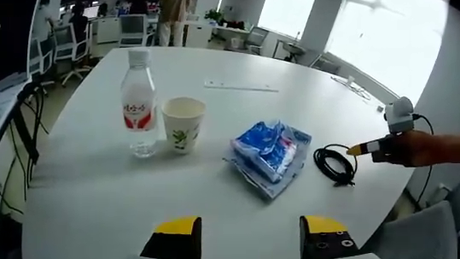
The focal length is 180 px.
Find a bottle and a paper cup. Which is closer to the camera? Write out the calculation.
Bottle: at (138, 93), depth ≈ 19.9 cm
Paper cup: at (178, 119), depth ≈ 24.8 cm
Depths: 19.9 < 24.8
Closer to the camera: bottle
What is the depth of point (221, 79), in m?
0.62
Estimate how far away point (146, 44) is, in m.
2.01
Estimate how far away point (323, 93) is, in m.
0.87
